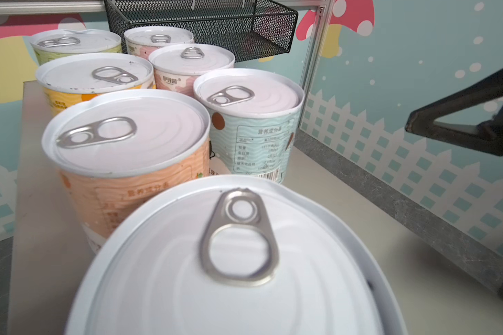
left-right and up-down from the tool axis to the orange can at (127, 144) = 0.045 metres left; 0.045 metres up.
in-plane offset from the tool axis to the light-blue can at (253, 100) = 0.016 metres right; 0.050 metres up.
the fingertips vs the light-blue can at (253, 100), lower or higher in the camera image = Lower.
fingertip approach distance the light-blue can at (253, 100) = 0.087 metres.
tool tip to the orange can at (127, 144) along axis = 0.033 metres.
